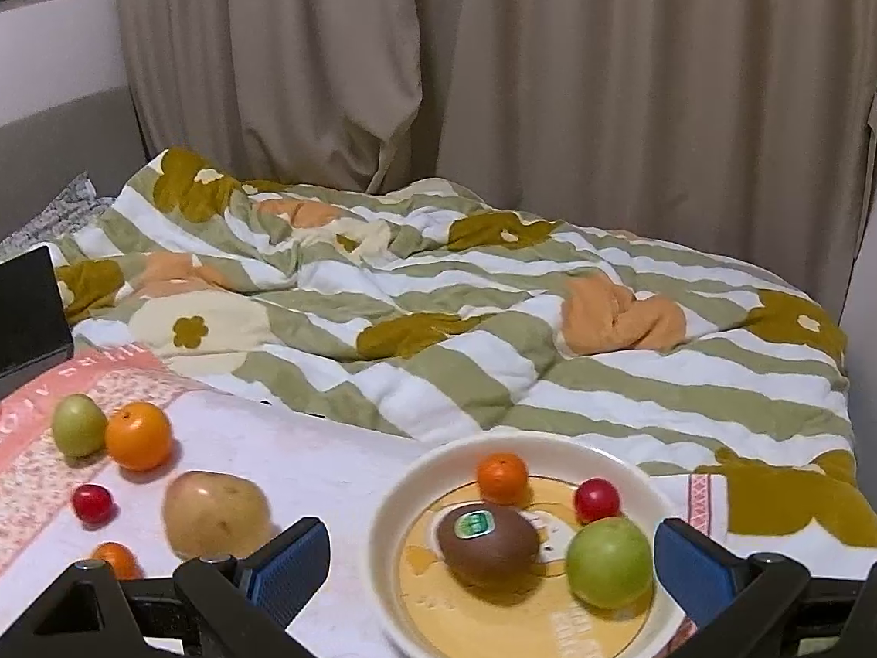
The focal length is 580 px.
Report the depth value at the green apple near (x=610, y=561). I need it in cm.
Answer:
approximately 31.1 centimeters
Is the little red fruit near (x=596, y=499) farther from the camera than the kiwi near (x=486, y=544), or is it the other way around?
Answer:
the little red fruit
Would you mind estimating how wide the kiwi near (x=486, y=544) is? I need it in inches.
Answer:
approximately 2.4 inches
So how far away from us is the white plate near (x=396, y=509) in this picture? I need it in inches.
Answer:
approximately 14.4 inches
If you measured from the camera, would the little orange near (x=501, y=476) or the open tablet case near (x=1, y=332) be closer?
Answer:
the little orange
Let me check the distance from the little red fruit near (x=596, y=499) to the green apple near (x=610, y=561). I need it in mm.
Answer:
approximately 65 millimeters
